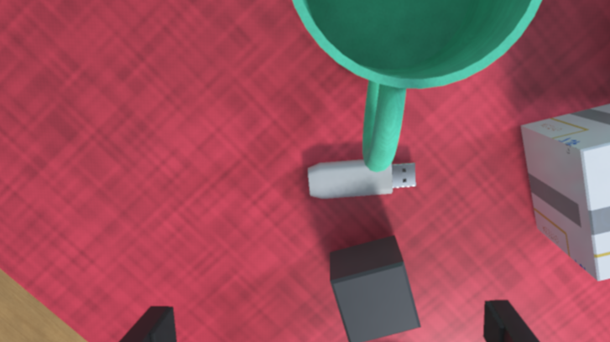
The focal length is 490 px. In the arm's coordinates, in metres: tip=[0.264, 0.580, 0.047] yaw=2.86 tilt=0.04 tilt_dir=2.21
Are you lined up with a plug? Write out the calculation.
Plug: at (357, 178)
Spot straight below the gripper: (329, 208)
Offset right in the image ≈ 0.014 m
Offset up in the image ≈ 0.017 m
Image right, in the arm's axes = (cos(yaw), sin(yaw)) = (cos(2.86), sin(2.86)) = (-0.961, 0.278)
Image up, in the arm's axes = (-sin(yaw), cos(yaw)) = (-0.278, -0.961)
Move = offset right × image right + offset up × image up = 0.014 × (-0.961, 0.278) + 0.017 × (-0.278, -0.961) = (-0.018, -0.012) m
Target = tip + move = (0.264, 0.580) + (-0.018, -0.012) = (0.246, 0.568) m
Distance to move = √((-0.018)² + (-0.012)²) = 0.022 m
Lined up (within 0.02 m)? 0.022 ≥ 0.02, so no
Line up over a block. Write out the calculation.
Block: at (372, 290)
Spot straight below the gripper: (329, 208)
Offset right in the image ≈ 0.019 m
Offset up in the image ≈ -0.030 m
Image right, in the arm's axes = (cos(yaw), sin(yaw)) = (cos(2.86), sin(2.86)) = (-0.961, 0.278)
Image up, in the arm's axes = (-sin(yaw), cos(yaw)) = (-0.278, -0.961)
Move = offset right × image right + offset up × image up = 0.019 × (-0.961, 0.278) + (-0.030) × (-0.278, -0.961) = (-0.010, 0.034) m
Target = tip + move = (0.264, 0.580) + (-0.010, 0.034) = (0.254, 0.614) m
Distance to move = √((-0.010)² + 0.034²) = 0.035 m
Lined up before moving (within 0.02 m)? 0.035 ≥ 0.02, so no
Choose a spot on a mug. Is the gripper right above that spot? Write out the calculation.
Mug: at (413, 28)
Spot straight below the gripper: (329, 208)
Offset right in the image ≈ 0.042 m
Offset up in the image ≈ 0.088 m
Image right, in the arm's axes = (cos(yaw), sin(yaw)) = (cos(2.86), sin(2.86)) = (-0.961, 0.278)
Image up, in the arm's axes = (-sin(yaw), cos(yaw)) = (-0.278, -0.961)
Move = offset right × image right + offset up × image up = 0.042 × (-0.961, 0.278) + 0.088 × (-0.278, -0.961) = (-0.065, -0.073) m
Target = tip + move = (0.264, 0.580) + (-0.065, -0.073) = (0.199, 0.507) m
Distance to move = √((-0.065)² + (-0.073)²) = 0.098 m
Lined up (within 0.02 m)? 0.098 ≥ 0.02, so no
